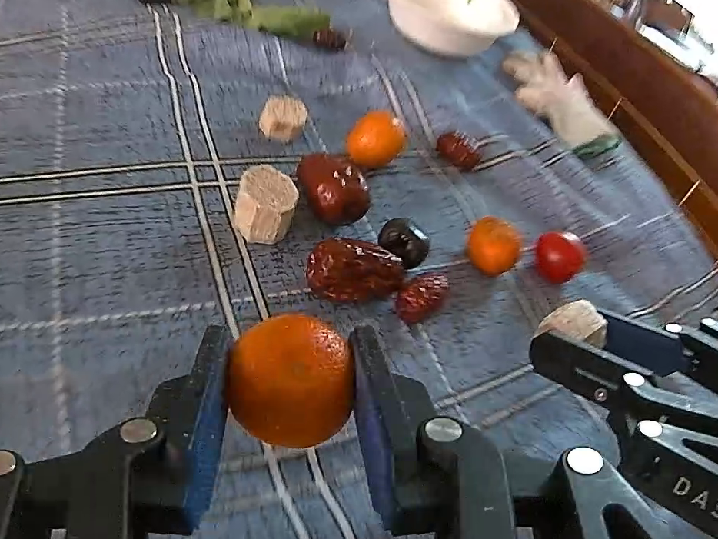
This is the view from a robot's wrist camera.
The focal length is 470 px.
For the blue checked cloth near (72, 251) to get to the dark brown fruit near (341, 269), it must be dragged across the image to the right.
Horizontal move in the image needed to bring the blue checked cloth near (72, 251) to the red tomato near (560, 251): right.
